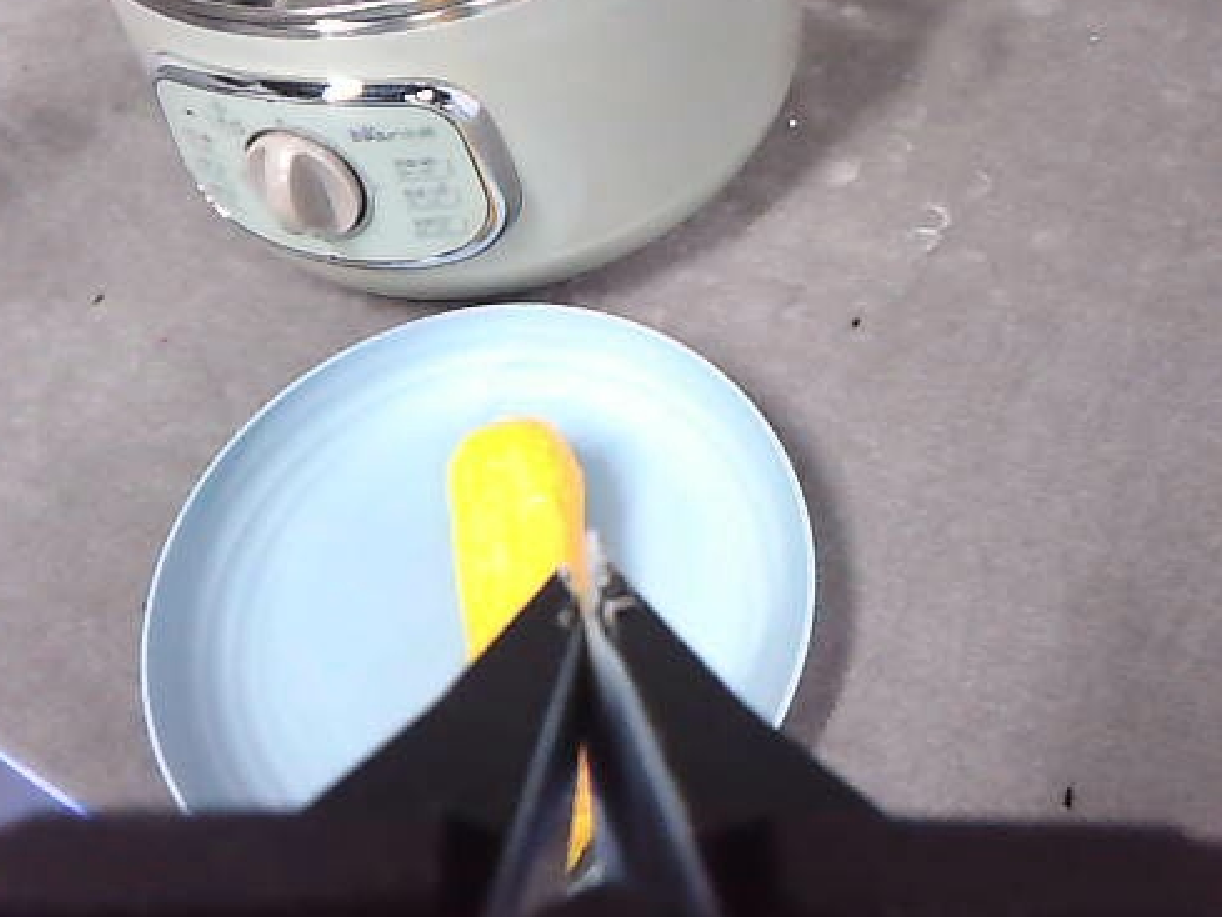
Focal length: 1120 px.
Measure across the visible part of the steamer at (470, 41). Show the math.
Physical size ≈ 22.3 cm
Opposite edges: (128, 41), (795, 41)
Size in the image = 795 - 128 = 667 px
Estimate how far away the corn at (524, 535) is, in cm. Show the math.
Physical size ≈ 4.0 cm
Opposite edges: (452, 542), (586, 530)
Size in the image = √((586 - 452)² + (542 - 530)²) = 135 px
Depth = focal length × physical size / size in the image = 1120 × 4.0 / 135 = 33.2 cm
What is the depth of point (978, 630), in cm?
32.3
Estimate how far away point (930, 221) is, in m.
0.413
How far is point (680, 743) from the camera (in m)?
0.090
